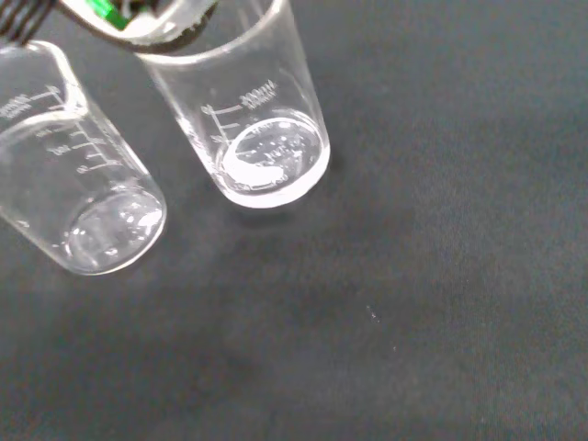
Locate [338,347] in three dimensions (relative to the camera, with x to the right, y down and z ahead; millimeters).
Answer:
(17, 51, 226)

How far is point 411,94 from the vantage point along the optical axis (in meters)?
0.298

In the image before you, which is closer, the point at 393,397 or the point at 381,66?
the point at 393,397

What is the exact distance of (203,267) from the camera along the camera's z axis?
0.267m

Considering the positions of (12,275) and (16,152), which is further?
(12,275)

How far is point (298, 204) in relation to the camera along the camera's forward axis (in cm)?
27.4

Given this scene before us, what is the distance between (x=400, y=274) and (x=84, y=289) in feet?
0.505

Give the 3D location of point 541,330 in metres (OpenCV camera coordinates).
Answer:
(0.090, 0.040, 0.209)

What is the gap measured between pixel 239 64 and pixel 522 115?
144 millimetres

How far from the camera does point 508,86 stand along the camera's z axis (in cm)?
28.3

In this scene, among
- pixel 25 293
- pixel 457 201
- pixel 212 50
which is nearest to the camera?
pixel 212 50

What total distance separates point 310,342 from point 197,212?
9.8 centimetres

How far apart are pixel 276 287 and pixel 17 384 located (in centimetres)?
12.4

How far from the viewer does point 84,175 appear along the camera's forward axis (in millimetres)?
252

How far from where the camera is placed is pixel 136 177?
28.5cm

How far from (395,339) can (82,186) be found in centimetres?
15.4

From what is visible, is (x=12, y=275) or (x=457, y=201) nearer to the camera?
(x=457, y=201)

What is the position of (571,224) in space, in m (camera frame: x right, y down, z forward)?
(0.112, 0.001, 0.231)

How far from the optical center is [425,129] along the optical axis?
0.923 ft

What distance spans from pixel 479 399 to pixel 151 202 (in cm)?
18.5

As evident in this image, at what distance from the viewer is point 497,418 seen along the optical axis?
0.196 metres

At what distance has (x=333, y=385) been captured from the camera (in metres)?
0.217

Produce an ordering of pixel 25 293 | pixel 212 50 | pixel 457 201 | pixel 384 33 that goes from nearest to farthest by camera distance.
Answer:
pixel 212 50 → pixel 457 201 → pixel 25 293 → pixel 384 33
